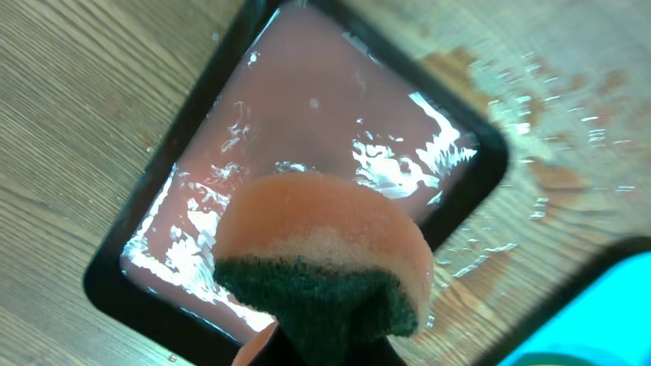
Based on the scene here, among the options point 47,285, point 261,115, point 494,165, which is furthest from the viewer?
point 47,285

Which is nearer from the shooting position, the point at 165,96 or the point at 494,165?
the point at 494,165

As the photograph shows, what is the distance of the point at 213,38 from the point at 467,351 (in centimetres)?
32.8

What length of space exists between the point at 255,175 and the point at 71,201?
0.508 ft

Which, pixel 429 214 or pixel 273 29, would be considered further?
pixel 429 214

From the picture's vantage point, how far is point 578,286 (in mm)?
270

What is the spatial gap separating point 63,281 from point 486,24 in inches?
15.33

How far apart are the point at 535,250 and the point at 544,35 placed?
0.160m

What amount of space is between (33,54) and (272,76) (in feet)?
0.558

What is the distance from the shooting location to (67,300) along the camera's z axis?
289 millimetres

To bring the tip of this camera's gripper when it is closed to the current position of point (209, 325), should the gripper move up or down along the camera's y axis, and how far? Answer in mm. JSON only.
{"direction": "down", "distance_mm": 88}

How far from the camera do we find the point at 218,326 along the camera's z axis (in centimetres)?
28.4

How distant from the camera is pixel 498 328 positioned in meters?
0.285

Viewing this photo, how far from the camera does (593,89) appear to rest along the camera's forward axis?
22.5 cm

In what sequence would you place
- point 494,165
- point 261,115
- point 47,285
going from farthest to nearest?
point 47,285 → point 261,115 → point 494,165

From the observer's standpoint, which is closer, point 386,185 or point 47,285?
point 386,185

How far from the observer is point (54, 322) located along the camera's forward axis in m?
0.296

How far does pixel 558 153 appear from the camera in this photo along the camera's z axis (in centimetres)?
23.9

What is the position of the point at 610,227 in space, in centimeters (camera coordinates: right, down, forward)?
(22.1, 3.4, 25.4)

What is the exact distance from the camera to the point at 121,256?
0.264 meters

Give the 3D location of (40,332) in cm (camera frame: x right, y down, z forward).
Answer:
(-26.3, 13.7, 30.0)

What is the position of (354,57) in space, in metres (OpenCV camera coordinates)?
(0.018, -0.084, 0.218)

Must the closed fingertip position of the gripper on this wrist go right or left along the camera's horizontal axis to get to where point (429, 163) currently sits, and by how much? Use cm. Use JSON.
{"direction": "right", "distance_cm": 7.5}

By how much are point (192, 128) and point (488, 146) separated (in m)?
0.205

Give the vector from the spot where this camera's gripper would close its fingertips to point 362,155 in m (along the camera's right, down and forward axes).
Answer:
(0.027, -0.055, 0.142)

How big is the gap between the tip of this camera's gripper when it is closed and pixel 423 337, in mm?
235

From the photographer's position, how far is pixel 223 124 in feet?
0.766
